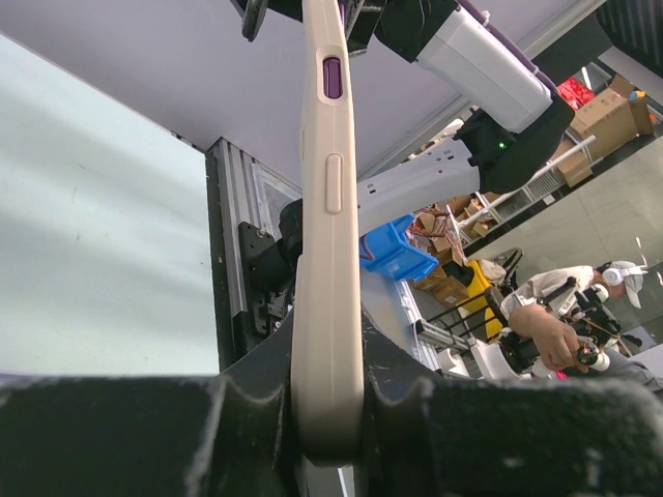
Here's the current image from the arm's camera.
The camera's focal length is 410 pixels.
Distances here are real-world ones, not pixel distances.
**Question:** Length of the straight line joining the spot at pixel (301, 299) and the spot at pixel (461, 79)?
**Answer:** ~37.4 cm

**Question:** How far off is the spot at pixel (634, 117) from the spot at pixel (232, 56)?
**Answer:** ~427.9 cm

**Question:** Which is the more faraway one, the spot at pixel (232, 56) or the spot at pixel (301, 299)?
**Answer:** the spot at pixel (232, 56)

